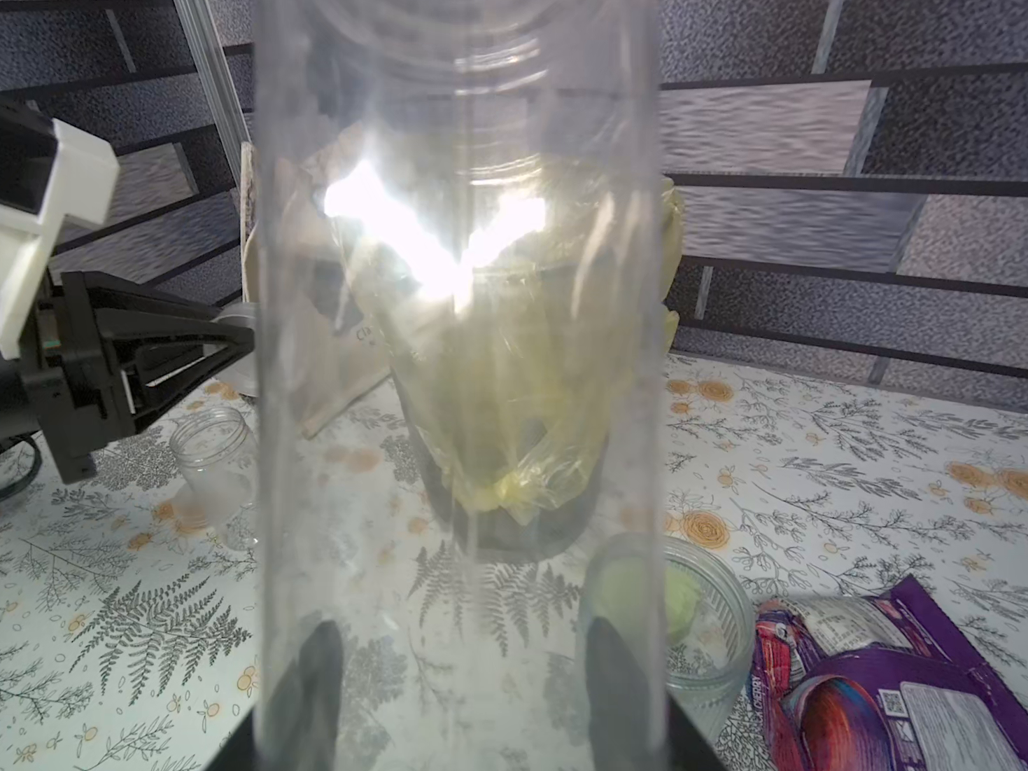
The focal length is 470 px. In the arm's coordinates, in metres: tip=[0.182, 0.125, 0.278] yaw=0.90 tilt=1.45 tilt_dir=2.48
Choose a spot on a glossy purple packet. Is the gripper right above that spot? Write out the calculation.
Glossy purple packet: pixel (913, 697)
Where the gripper would land: (460, 646)
Gap right in the picture: about 0.250 m
Gap up in the picture: about 0.085 m, after correcting for the viewing angle (in raw pixels, the point is below the landing spot)
Picture right, in the arm's axes = (cos(yaw), sin(yaw)) = (cos(0.90), sin(0.90)) = (0.622, 0.783)
Picture up, in the arm's axes = (-sin(yaw), cos(yaw)) = (-0.783, 0.622)
Move = gap right * picture right + gap up * picture up = 0.250 * (0.622, 0.783) + 0.085 * (-0.783, 0.622) = (0.089, 0.249) m
Goal = tip + move = (0.182, 0.125) + (0.089, 0.249) = (0.271, 0.374) m
Distance to move = sqrt(0.089^2 + 0.249^2) = 0.264 m
Lined up (within 0.02 m)? 0.264 >= 0.02, so no
